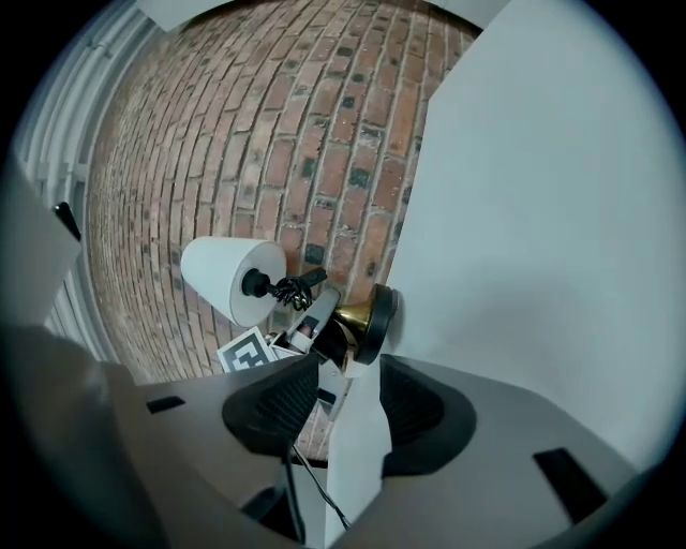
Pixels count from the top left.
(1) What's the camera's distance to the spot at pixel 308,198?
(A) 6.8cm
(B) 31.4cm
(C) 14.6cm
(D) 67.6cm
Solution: B
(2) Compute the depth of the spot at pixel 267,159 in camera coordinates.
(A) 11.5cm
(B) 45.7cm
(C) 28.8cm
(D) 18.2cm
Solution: C
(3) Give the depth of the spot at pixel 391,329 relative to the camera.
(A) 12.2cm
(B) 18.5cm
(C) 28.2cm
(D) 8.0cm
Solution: C
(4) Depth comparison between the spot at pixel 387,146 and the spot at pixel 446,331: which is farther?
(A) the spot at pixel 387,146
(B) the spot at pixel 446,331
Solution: A
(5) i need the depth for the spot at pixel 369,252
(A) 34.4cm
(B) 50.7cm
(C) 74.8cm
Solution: A
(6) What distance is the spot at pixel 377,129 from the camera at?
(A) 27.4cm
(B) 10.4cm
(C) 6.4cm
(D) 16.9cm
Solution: A
